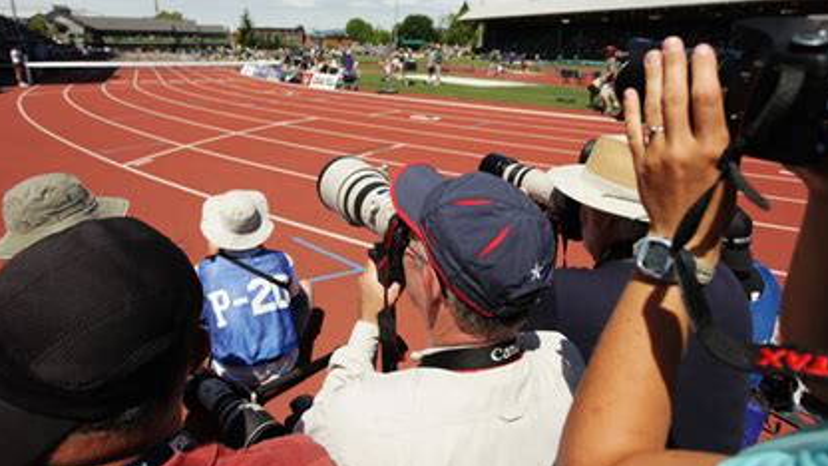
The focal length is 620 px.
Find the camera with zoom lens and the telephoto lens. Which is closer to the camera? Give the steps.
Camera with zoom lens: pixel (367, 212), depth ≈ 111.2 cm
Telephoto lens: pixel (231, 411), depth ≈ 125.5 cm
Compare the depths: 111.2 < 125.5
Answer: camera with zoom lens
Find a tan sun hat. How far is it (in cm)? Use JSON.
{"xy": [46, 212], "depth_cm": 117.4}
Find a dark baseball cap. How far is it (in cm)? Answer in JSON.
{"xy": [478, 237], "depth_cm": 72.8}
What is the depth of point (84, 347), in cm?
56.2
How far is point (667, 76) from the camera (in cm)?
56.1
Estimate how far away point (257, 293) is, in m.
1.465
